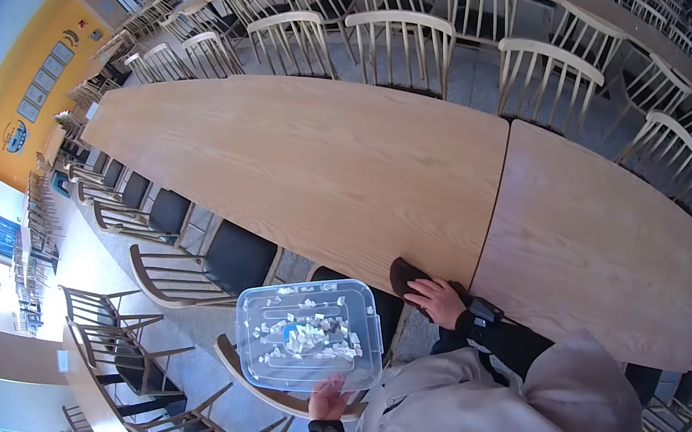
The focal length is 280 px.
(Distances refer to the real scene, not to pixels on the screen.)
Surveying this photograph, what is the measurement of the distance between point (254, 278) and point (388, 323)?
58.8 centimetres

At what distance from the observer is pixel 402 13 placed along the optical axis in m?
0.873

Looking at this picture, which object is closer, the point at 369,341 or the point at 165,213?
the point at 369,341

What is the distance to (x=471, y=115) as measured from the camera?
2.536ft

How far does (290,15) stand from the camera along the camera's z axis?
106.8cm

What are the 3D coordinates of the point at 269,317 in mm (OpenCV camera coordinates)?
(-187, 245, 617)

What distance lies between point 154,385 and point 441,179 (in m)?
2.308

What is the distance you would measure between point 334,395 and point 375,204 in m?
0.496

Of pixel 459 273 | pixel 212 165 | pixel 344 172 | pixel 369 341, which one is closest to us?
pixel 369 341

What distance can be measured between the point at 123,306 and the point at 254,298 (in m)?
2.605

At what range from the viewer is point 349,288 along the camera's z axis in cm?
57.9

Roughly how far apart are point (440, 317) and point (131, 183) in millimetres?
2205

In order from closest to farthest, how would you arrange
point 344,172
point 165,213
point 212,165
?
point 344,172, point 212,165, point 165,213

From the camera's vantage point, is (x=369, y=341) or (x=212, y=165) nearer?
(x=369, y=341)

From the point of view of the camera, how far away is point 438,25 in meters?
0.806

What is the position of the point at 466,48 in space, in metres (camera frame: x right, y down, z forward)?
(0.970, -1.377, 1.775)

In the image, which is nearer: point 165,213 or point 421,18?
point 421,18

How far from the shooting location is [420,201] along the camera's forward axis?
713 millimetres

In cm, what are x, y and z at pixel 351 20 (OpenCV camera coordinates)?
(1.6, -82.5, 94.3)

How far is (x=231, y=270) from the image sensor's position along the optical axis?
115.6 cm

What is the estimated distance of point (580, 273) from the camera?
54.4cm

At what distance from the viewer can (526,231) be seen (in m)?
0.614

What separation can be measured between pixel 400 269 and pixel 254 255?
0.701 m
